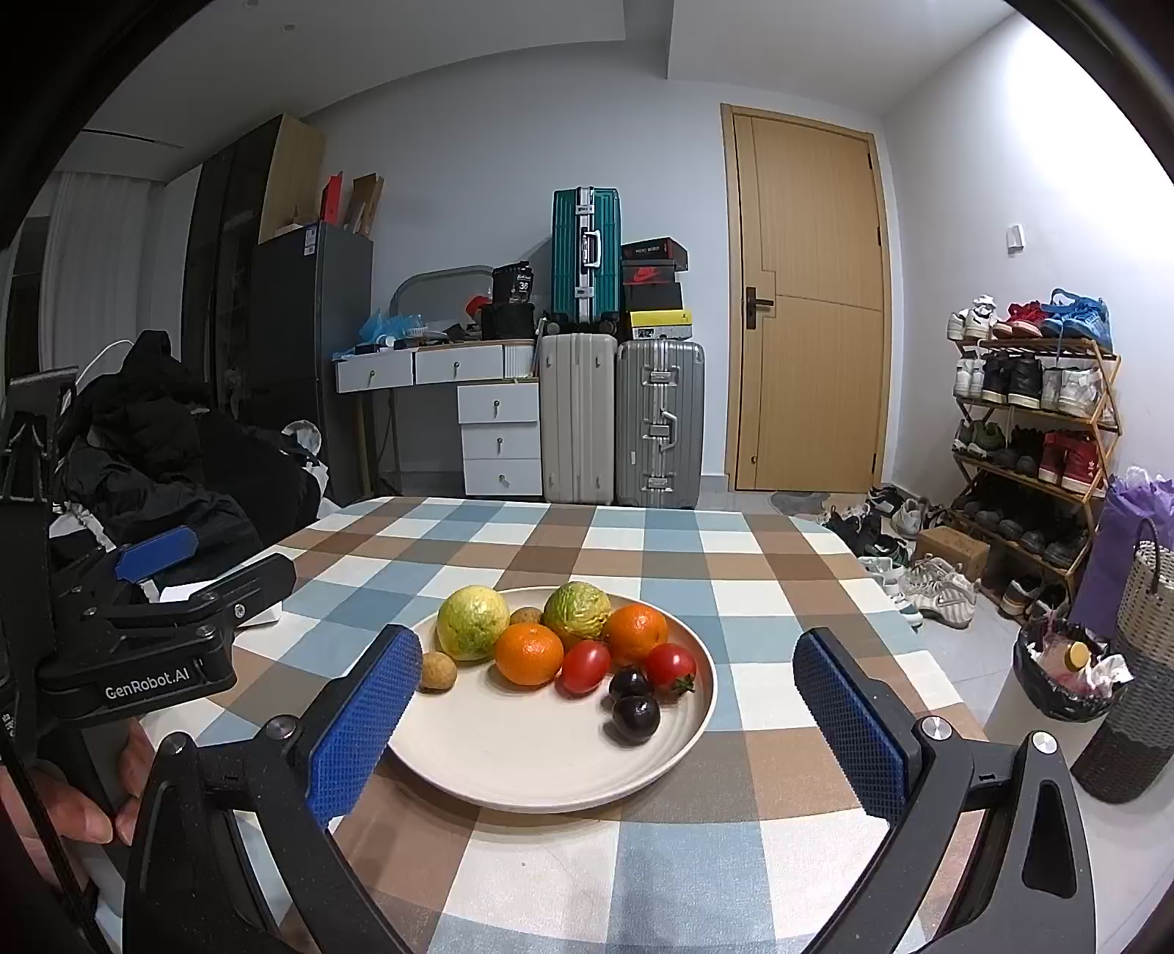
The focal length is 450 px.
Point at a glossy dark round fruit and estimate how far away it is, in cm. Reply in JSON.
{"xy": [637, 713], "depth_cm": 21.6}
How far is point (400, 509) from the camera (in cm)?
60.3
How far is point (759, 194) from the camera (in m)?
1.847
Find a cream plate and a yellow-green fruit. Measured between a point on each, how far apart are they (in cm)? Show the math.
Cream plate: pixel (495, 743), depth ≈ 21.6 cm
Yellow-green fruit: pixel (577, 610), depth ≈ 28.0 cm
Gap in the image plane ≈ 7.5 cm
Depth gap = 28.0 - 21.6 = 6.4 cm
Total distance = sqrt(gap in the image plane^2 + depth gap^2) = sqrt(7.5^2 + 6.4^2) = 9.9 cm
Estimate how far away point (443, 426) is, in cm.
226.6
